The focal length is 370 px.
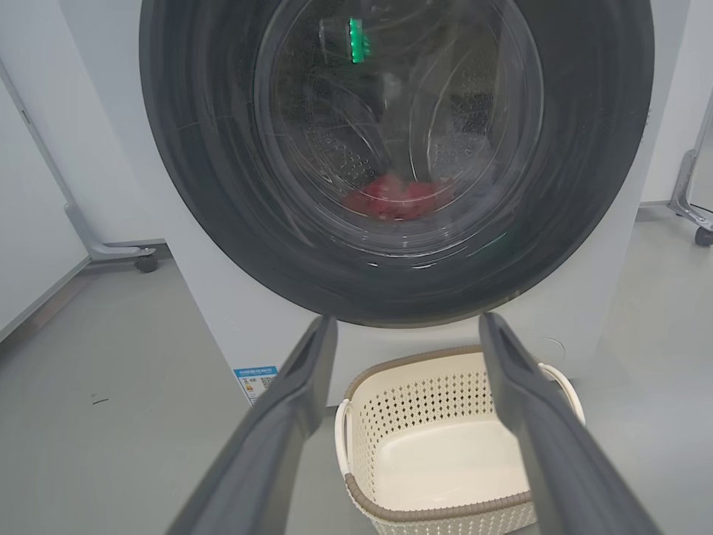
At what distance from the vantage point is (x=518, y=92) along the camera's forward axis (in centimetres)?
36.2

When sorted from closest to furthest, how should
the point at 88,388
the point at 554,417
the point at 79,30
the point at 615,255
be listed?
the point at 554,417
the point at 79,30
the point at 615,255
the point at 88,388

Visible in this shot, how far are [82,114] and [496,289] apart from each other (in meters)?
1.091

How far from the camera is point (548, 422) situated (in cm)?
6.6

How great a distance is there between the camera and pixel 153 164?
40.5 cm

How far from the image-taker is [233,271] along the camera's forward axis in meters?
0.472

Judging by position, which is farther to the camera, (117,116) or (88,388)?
(88,388)

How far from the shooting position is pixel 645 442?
486mm

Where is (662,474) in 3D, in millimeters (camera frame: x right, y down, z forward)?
(414, 283, 445)

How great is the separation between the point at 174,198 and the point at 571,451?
448 millimetres

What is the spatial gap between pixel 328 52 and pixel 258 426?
38.7 centimetres

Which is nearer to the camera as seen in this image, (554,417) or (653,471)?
(554,417)

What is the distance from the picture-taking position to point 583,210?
36.0 centimetres

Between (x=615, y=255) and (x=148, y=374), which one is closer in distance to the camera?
(x=615, y=255)

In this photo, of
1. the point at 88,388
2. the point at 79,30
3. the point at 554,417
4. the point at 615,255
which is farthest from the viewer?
the point at 88,388

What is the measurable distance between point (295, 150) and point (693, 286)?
0.925 meters

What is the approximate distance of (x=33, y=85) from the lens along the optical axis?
0.929 metres

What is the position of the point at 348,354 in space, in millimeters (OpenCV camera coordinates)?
(-10, 127, 539)

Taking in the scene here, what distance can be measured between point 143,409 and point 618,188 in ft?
2.671

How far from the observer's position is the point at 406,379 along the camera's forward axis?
52.5 centimetres

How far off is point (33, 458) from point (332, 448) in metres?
0.507

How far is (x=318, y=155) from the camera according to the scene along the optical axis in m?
0.435

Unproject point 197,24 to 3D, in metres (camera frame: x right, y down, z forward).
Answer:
(-0.135, -0.207, 0.321)
